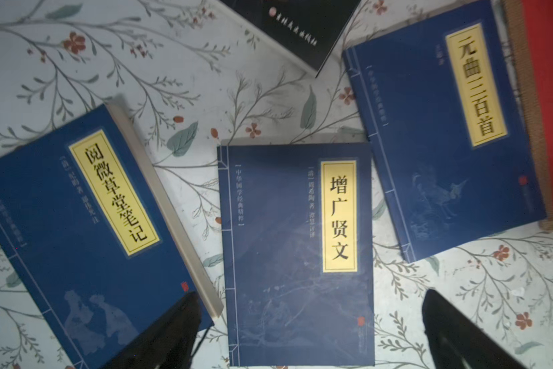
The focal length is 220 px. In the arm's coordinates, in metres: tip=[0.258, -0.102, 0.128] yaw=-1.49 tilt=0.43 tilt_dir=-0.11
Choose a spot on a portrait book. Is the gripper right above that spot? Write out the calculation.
Portrait book: at (295, 10)
Spot straight below the gripper: (299, 232)
Gap right in the image ≈ -0.003 m
Gap up in the image ≈ 0.165 m
Image right, in the arm's axes = (cos(yaw), sin(yaw)) = (cos(-1.49), sin(-1.49)) = (0.081, -0.997)
Image up, in the arm's axes = (-sin(yaw), cos(yaw)) = (0.997, 0.081)
Move = gap right * image right + gap up * image up = -0.003 * (0.081, -0.997) + 0.165 * (0.997, 0.081) = (0.164, 0.016) m
New position = tip + move = (0.258, -0.102) + (0.164, 0.016) = (0.422, -0.086) m
Distance to move = sqrt(0.164^2 + 0.016^2) = 0.165 m
Lined up (within 0.02 m)? 0.165 >= 0.02, so no
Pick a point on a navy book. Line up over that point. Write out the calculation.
Navy book: at (88, 230)
Spot straight below the gripper: (299, 232)
Gap right in the image ≈ -0.169 m
Gap up in the image ≈ 0.006 m
Image right, in the arm's axes = (cos(yaw), sin(yaw)) = (cos(-1.49), sin(-1.49)) = (0.081, -0.997)
Image up, in the arm's axes = (-sin(yaw), cos(yaw)) = (0.997, 0.081)
Move = gap right * image right + gap up * image up = -0.169 * (0.081, -0.997) + 0.006 * (0.997, 0.081) = (-0.008, 0.169) m
New position = tip + move = (0.258, -0.102) + (-0.008, 0.169) = (0.250, 0.067) m
Distance to move = sqrt((-0.008)^2 + 0.169^2) = 0.169 m
Already lined up (within 0.02 m)? 0.169 >= 0.02, so no
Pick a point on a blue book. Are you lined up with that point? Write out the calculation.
Blue book: at (442, 118)
Spot straight below the gripper: (299, 232)
Gap right in the image ≈ 0.123 m
Gap up in the image ≈ 0.091 m
Image right, in the arm's axes = (cos(yaw), sin(yaw)) = (cos(-1.49), sin(-1.49)) = (0.081, -0.997)
Image up, in the arm's axes = (-sin(yaw), cos(yaw)) = (0.997, 0.081)
Move = gap right * image right + gap up * image up = 0.123 * (0.081, -0.997) + 0.091 * (0.997, 0.081) = (0.101, -0.115) m
New position = tip + move = (0.258, -0.102) + (0.101, -0.115) = (0.359, -0.217) m
Distance to move = sqrt(0.101^2 + (-0.115)^2) = 0.153 m
Lined up (within 0.02 m)? 0.153 >= 0.02, so no
